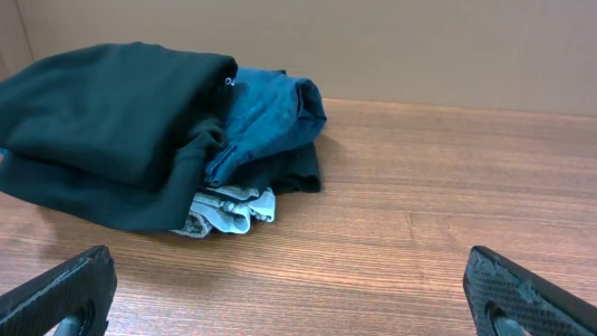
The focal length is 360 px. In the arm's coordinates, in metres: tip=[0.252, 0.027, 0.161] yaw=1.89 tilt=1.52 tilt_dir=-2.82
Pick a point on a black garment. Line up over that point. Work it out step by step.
Black garment: pixel (103, 122)
Going straight down, the gripper lands: below the image
Error right in the image ≈ -0.157 m
Error up in the image ≈ 0.204 m
Image right, in the arm's axes = (cos(yaw), sin(yaw)) = (cos(1.89), sin(1.89)) = (-0.314, 0.949)
Image up, in the arm's axes = (-sin(yaw), cos(yaw)) = (-0.949, -0.314)
Move = error right × image right + error up × image up = -0.157 × (-0.314, 0.949) + 0.204 × (-0.949, -0.314) = (-0.144, -0.213) m
Goal = tip + move = (0.252, 0.027) + (-0.144, -0.213) = (0.108, -0.186) m
Length of the move = √((-0.144)² + (-0.213)²) = 0.257 m
Lined up already (within 0.02 m)? 0.257 ≥ 0.02, so no
